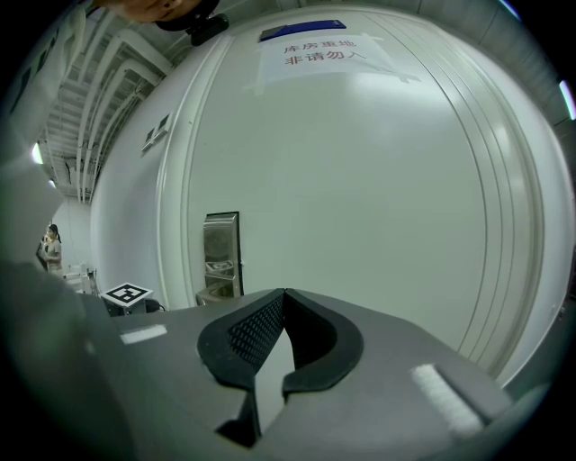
### is the lock plate near x=221, y=254 closer than 100 millimeters to the camera
(yes/no)
no

### How far away does the surface at x=210, y=195 sit from the point where this was shot? Report lengths in mm.
221 millimeters

### I'm wondering how far the surface at x=317, y=241 is from the lock plate near x=221, y=254. Report lengths in mm.
146 millimeters

### What depth would a depth sensor at the camera report for the surface at x=317, y=241? Report lengths in mm.
175 millimeters

